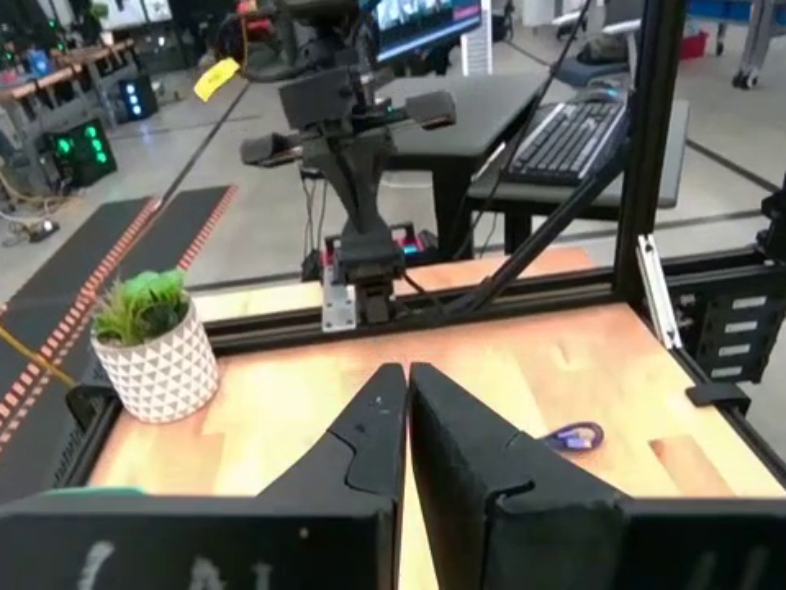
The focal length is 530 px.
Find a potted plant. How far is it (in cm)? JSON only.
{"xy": [149, 341], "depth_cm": 62.0}
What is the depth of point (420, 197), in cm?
307.6
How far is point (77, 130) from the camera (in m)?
4.405
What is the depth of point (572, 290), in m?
0.778
